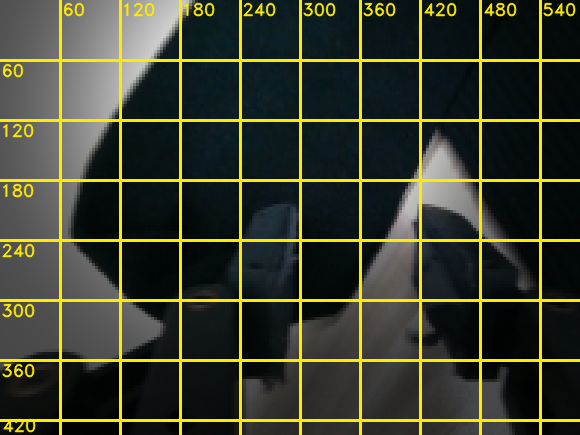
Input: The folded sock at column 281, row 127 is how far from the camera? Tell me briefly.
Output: Roughly 11.5 cm from the viewpoint.
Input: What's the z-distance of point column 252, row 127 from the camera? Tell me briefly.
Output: About 11.6 cm from the camera.
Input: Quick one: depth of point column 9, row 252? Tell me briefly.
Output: About 13.2 cm.
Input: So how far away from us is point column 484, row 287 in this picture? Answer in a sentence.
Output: Its depth is about 7.0 cm.
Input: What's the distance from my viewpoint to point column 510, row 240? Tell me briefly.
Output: About 10.9 cm from the camera.
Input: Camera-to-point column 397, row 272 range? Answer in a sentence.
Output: It's 11.3 cm away.
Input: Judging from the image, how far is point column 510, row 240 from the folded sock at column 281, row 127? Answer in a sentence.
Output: My estimate is 7.4 cm.
